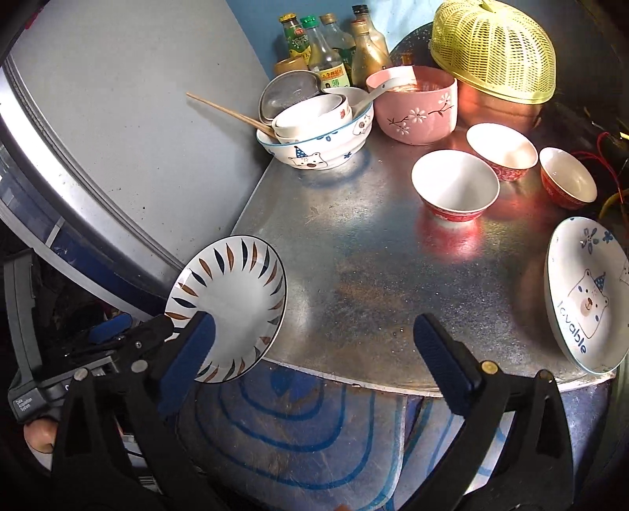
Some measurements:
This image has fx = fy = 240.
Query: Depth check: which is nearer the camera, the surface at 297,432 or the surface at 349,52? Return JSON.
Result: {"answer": "surface at 297,432"}
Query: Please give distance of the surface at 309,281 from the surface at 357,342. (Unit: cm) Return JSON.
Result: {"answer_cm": 9.6}
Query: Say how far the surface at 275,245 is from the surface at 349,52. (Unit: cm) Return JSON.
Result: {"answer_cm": 40.5}
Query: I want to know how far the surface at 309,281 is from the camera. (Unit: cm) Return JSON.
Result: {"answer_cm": 29.2}
